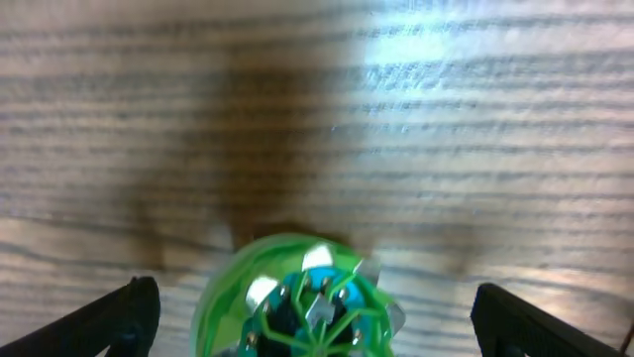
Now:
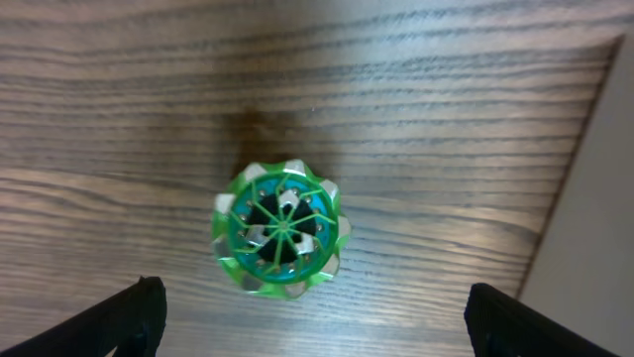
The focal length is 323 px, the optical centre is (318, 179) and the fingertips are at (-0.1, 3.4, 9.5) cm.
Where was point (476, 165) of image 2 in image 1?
[559, 210]
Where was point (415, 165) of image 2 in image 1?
[474, 210]
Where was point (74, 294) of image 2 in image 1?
out of view
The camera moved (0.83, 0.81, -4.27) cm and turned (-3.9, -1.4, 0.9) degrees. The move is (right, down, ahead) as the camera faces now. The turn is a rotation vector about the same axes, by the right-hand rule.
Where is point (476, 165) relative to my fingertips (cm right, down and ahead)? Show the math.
Match in image 1: (559, 210)
Lens distortion: small
Corrected for the turn = (559, 210) rotated by (3.9, 1.4, -0.9) degrees = (571, 184)
Shift in x = 571 − 476 = 95 px
Pixels from centre = 571 − 318 = 253 px
Depth = (focal length × move right − pixels from centre × move ahead) ÷ shift = (323 × 0.83 − 253 × (-4.27)) ÷ 95 = (268.09 − (-1080.31)) ÷ 95 = 1348.4 ÷ 95 = 14.2 cm
Right of the camera = (x − centre x) × depth ÷ focal length = (476 − 318) × 14.2 ÷ 323 = 6.9 cm
Down from the camera = (y − centre y) × depth ÷ focal length = (165 − 179) × 14.2 ÷ 323 = -0.6 cm
Offset = (right, down, depth) − fingertips = (6.9, -0.6, 14.2) − (-0.1, 3.4, 9.5) = (7.0, -4.0, 4.7) cm
If I closed now, would that point be between the fingertips? no
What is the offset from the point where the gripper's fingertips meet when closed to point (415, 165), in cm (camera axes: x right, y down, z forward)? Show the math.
Match in image 1: (474, 210)
Lens distortion: small
Corrected for the turn = (474, 210) rotated by (3.9, 1.4, -0.9) degrees = (484, 186)
Shift in x = 484 − 415 = 69 px
Pixels from centre = 484 − 318 = 166 px
Depth = (focal length × move right − pixels from centre × move ahead) ÷ shift = (323 × 0.83 − 166 × (-4.27)) ÷ 69 = (268.09 − (-708.82)) ÷ 69 = 976.91 ÷ 69 = 14.2 cm
Right of the camera = (x − centre x) × depth ÷ focal length = (415 − 318) × 14.2 ÷ 323 = 4.3 cm
Down from the camera = (y − centre y) × depth ÷ focal length = (165 − 179) × 14.2 ÷ 323 = -0.6 cm
Offset = (right, down, depth) − fingertips = (4.3, -0.6, 14.2) − (-0.1, 3.4, 9.5) = (4.4, -4.0, 4.7) cm
If I closed now, would that point be between the fingertips? no
